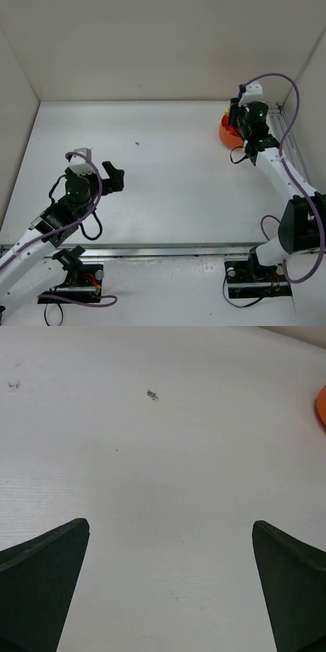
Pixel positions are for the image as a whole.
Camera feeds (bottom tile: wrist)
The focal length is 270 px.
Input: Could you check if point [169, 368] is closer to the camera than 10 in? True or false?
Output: false
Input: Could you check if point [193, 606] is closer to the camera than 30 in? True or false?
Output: true
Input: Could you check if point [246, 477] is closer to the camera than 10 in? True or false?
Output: false
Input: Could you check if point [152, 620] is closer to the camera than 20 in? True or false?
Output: true
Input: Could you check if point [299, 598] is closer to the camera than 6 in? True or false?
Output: true
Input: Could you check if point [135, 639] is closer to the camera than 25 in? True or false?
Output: true
